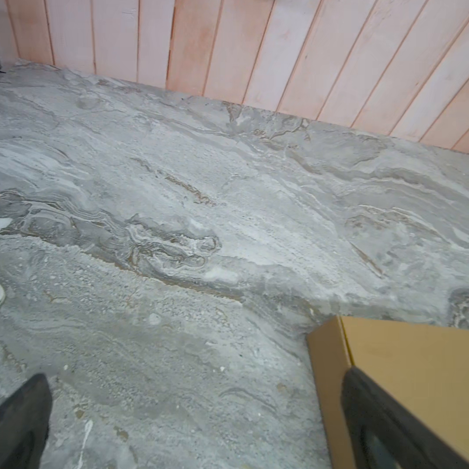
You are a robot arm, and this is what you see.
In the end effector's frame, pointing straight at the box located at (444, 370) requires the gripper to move down.
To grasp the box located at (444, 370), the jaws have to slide right.
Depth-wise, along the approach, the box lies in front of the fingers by 8.8 cm.
